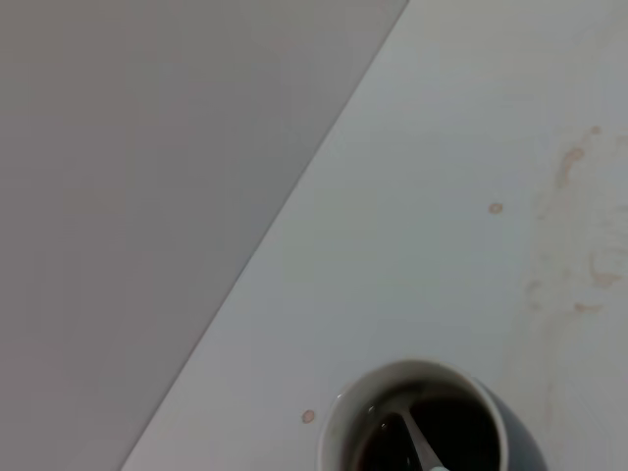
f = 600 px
Query: Check which of the spot at pixel [50, 352] and the spot at pixel [296, 99] is farther from the camera.
[a] the spot at pixel [50, 352]
[b] the spot at pixel [296, 99]
Result: [b] the spot at pixel [296, 99]
